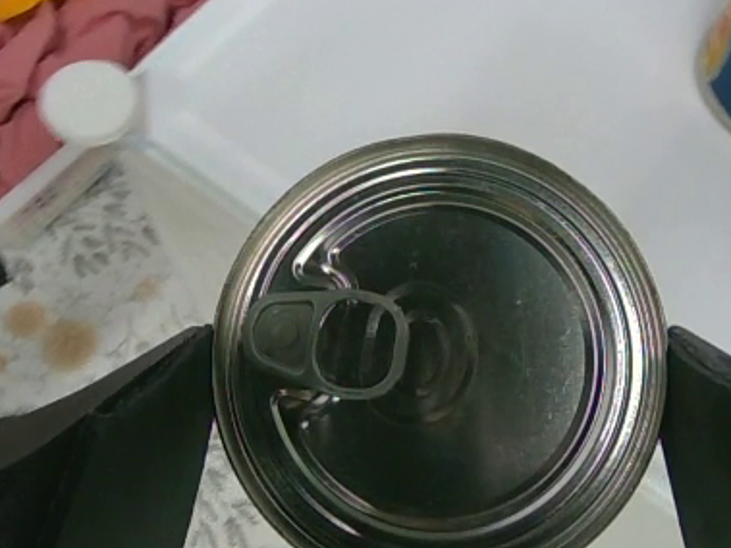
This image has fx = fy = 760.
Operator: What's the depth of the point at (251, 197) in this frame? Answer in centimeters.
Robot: 29 cm
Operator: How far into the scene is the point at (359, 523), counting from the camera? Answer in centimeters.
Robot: 13 cm
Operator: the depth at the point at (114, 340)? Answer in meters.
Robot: 0.59 m
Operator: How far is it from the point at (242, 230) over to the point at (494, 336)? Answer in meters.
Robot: 0.19 m
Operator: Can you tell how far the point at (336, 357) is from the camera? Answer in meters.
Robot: 0.13 m
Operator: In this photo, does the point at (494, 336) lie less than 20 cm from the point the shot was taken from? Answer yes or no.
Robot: Yes
